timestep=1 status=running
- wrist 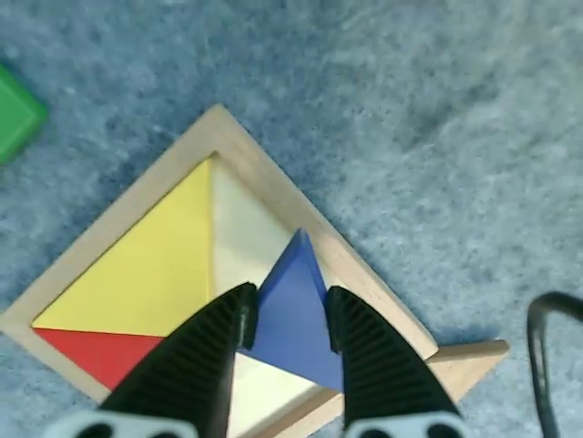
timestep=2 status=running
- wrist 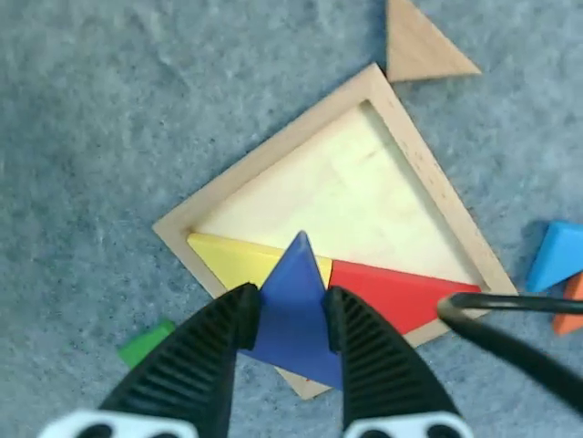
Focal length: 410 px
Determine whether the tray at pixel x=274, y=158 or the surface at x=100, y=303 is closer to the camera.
the tray at pixel x=274, y=158
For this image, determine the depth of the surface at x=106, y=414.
roughly 7.3 cm
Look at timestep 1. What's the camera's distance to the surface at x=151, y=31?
roughly 12.8 cm
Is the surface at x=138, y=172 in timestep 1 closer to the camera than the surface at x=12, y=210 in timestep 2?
yes
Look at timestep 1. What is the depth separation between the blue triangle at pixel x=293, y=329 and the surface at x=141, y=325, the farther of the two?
roughly 3.5 cm
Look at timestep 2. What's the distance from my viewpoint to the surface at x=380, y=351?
roughly 9.6 cm
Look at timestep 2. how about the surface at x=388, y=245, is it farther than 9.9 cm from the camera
yes
